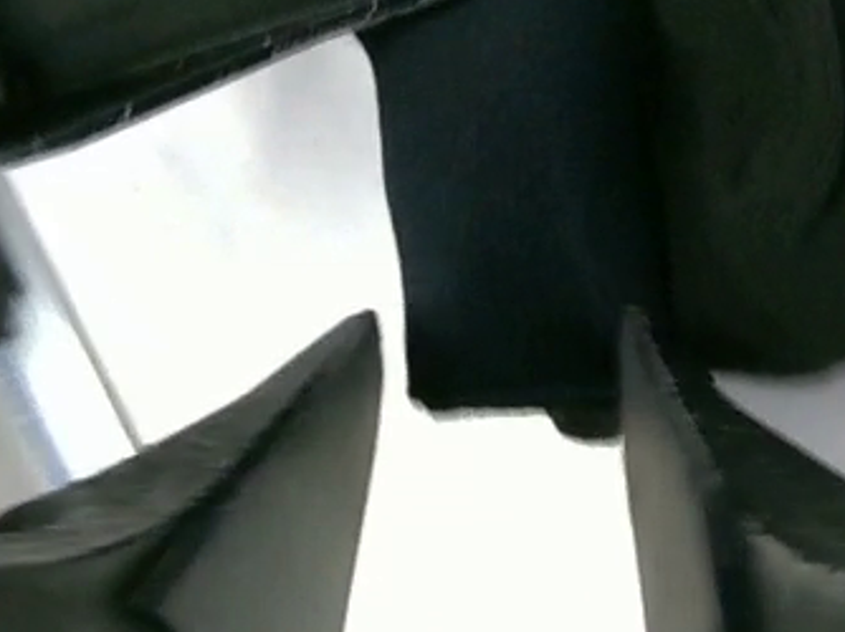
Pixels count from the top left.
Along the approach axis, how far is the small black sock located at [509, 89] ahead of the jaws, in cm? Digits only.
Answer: 2.0
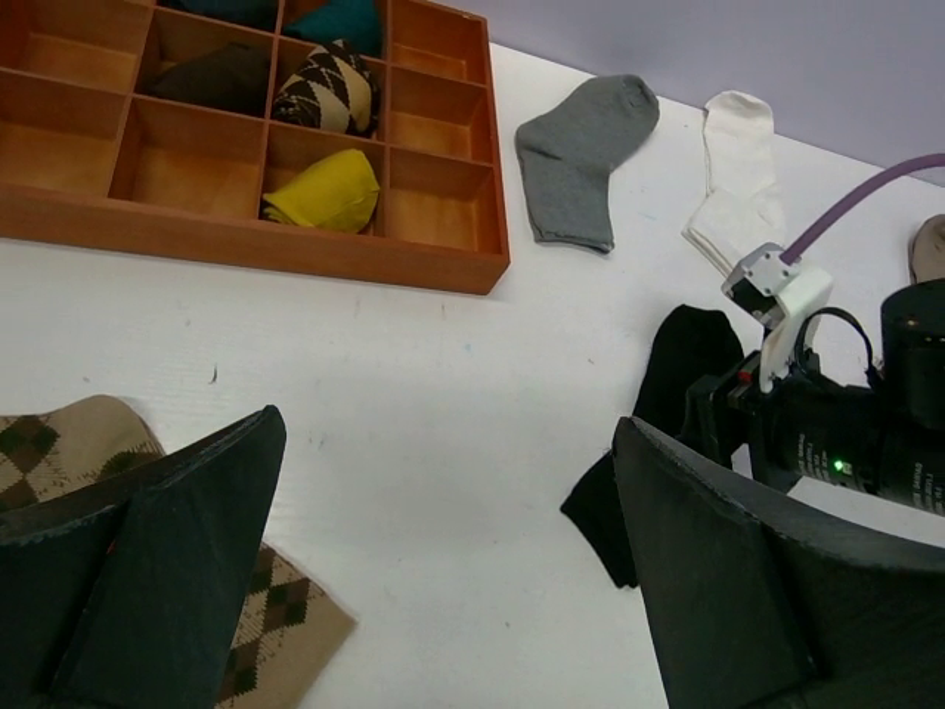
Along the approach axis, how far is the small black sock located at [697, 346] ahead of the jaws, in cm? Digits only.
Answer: 24.9
